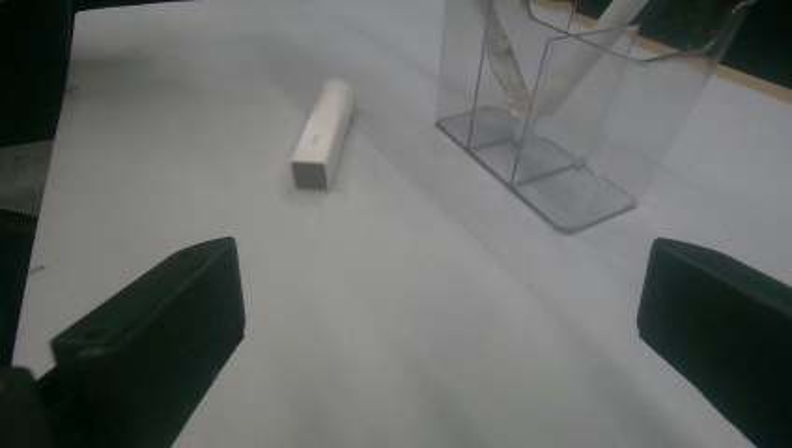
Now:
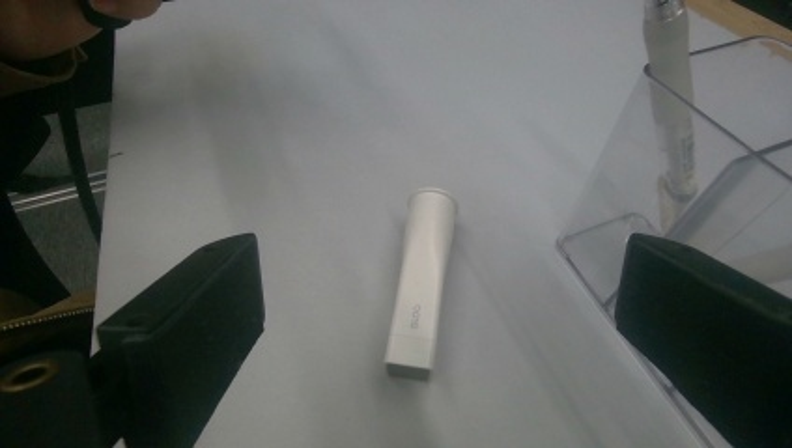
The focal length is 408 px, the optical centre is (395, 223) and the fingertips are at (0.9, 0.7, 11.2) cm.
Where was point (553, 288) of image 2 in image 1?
[431, 145]
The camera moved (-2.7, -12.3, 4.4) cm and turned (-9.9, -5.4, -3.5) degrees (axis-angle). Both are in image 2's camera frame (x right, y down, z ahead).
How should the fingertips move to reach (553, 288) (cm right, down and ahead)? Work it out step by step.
Same point in image 1: (431, 145)
Lens distortion: small
With the camera's turn undone = (431, 145) rotated by (9.9, 5.4, 3.5) degrees = (480, 71)
Parallax in y = 71 − 288 = -217 px
Pixels from centre = 71 − 223 = -152 px
Depth = (focal length × move down − pixels from centre × move ahead) ÷ parallax = (408 × (-12.3) − (-152) × 4.4) ÷ (-217) = (-5018.4 − (-668.8)) ÷ (-217) = -4349.6 ÷ (-217) = 20.0 cm
Right of the camera = (x − centre x) × depth ÷ focal length = (553 − 395) × 20.0 ÷ 408 = 7.7 cm
Down from the camera = (y − centre y) × depth ÷ focal length = (288 − 223) × 20.0 ÷ 408 = 3.2 cm
Offset = (right, down, depth) − fingertips = (7.7, 3.2, 20.0) − (0.9, 0.7, 11.2) = (6.8, 2.5, 8.8) cm
Would closing now pinch that exact spot? no
